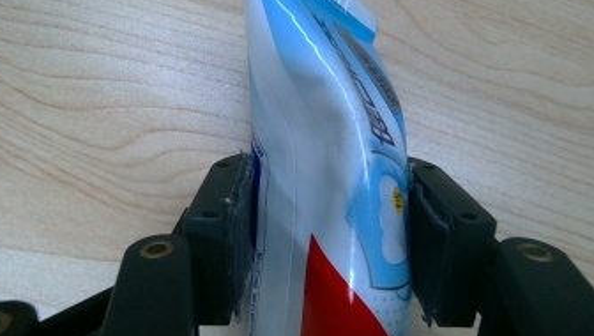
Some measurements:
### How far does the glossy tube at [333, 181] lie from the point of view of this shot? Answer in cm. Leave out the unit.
6.6

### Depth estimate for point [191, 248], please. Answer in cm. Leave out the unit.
7.1

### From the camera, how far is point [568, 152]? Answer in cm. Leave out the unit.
12.5

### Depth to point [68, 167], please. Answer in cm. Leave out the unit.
11.0

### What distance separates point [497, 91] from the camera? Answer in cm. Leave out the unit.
12.7

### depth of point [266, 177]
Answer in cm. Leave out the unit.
8.1

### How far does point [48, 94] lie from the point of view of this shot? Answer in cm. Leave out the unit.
11.4

